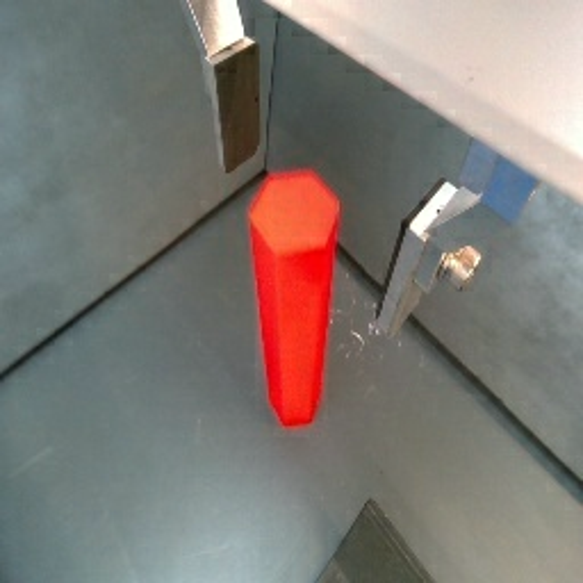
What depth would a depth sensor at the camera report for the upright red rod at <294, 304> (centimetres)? 17
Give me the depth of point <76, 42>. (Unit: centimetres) 30
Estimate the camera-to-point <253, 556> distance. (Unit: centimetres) 23
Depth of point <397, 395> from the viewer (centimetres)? 28
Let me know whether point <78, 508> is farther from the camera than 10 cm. yes
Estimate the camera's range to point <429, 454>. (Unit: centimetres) 26
